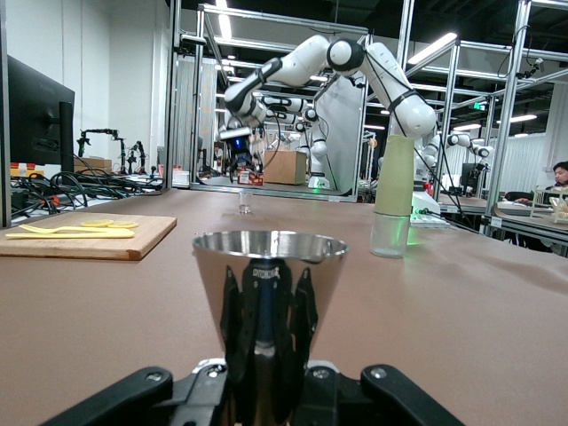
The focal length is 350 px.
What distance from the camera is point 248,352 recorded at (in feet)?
0.286

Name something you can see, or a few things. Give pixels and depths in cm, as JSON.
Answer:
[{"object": "metal cup", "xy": [269, 292], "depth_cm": 8.4}]

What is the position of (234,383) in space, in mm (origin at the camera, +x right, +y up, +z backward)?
(-15, -48, -99)

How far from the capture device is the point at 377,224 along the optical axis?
67.9 cm

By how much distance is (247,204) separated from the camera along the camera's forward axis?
1.216 m

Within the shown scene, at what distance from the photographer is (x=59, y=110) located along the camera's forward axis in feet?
4.066

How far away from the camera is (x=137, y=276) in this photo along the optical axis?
0.446 meters

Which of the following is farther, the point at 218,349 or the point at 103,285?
the point at 103,285

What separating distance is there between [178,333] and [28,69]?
125.8 centimetres

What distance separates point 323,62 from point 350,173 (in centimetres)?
169.9

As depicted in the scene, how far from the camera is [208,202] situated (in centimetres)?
134.5

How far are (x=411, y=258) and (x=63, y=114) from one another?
1.291 meters

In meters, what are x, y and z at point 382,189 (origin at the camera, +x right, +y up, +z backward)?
(0.184, 0.053, -0.667)

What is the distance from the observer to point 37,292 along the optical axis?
0.371 m

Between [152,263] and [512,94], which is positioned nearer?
[152,263]

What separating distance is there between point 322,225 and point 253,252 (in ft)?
2.934

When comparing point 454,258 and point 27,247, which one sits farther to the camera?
point 454,258

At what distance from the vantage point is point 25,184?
976mm
